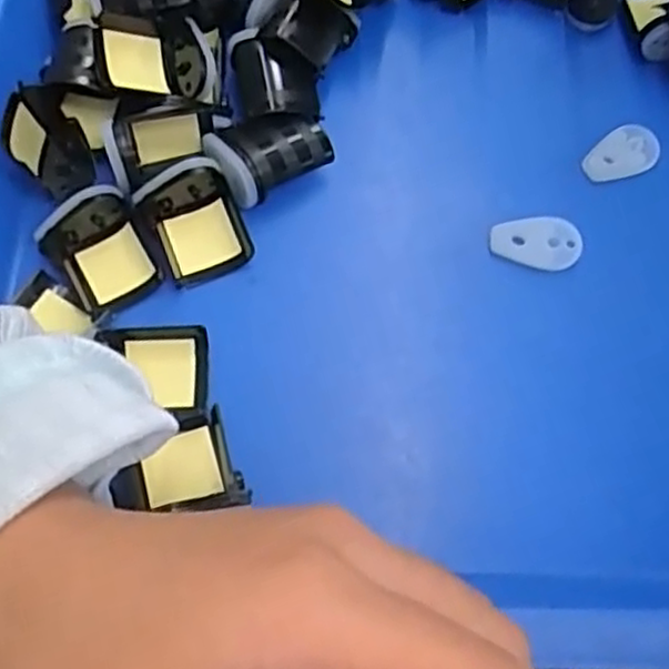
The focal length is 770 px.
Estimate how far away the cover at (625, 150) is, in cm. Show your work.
Opposite edges: (581, 168), (658, 140)
Real size ≈ 3.5 cm
Size in the image = √((658 - 581)² + (168 - 140)²) = 82 px
Distance = focal length × real size / size in the image = 770 × 3.5 / 82 = 32.9 cm
